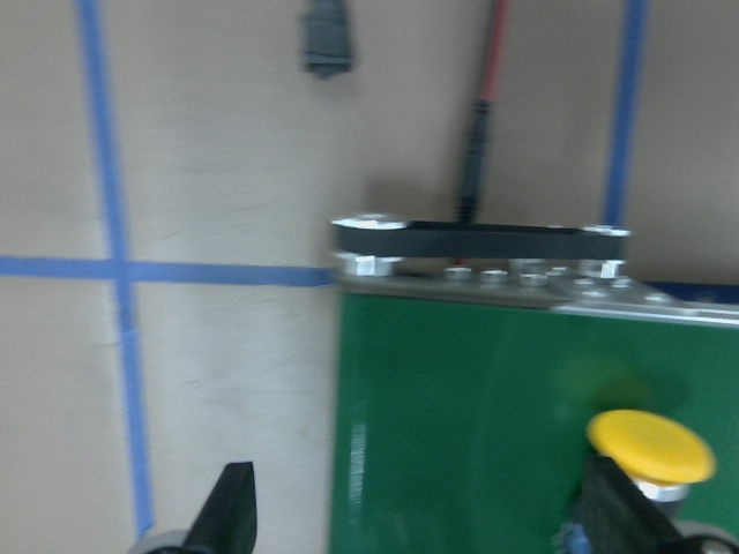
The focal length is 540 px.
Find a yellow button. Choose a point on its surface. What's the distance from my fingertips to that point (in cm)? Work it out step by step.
Where the fingertips would meet: pixel (414, 471), depth: about 16.0 cm
Yellow button: pixel (658, 450), depth: about 20.3 cm
Forward = object depth - fingertip depth = 20.3 - 16.0 = 4.3 cm
Right of the fingertips: about 9.6 cm
Down from the fingertips: about 0.8 cm
Total distance = sqrt(forward^2 + right^2 + down^2) = sqrt(4.3^2 + 9.6^2 + 0.8^2) = 10.5 cm
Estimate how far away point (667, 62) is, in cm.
25.0
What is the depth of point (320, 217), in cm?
26.5
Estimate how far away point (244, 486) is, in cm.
13.3
